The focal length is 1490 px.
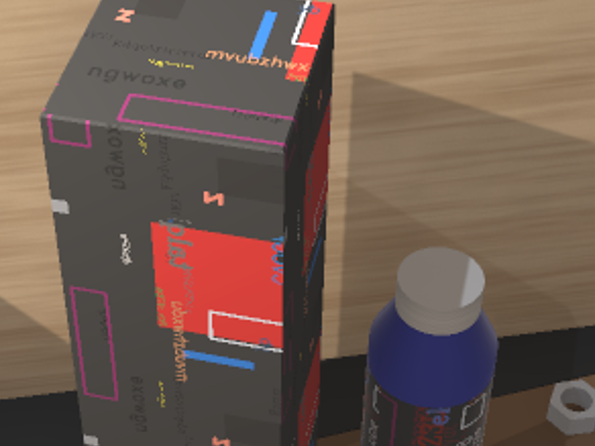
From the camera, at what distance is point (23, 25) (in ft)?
1.590

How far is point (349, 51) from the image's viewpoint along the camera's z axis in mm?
518

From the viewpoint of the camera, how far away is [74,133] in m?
0.407

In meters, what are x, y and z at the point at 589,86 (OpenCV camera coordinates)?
(0.106, -0.050, 0.550)

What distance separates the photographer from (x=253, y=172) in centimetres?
40.3

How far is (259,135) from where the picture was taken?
400 mm

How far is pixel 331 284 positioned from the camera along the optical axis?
1.960 ft

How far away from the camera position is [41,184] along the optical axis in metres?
0.533

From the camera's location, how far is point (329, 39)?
44.3cm
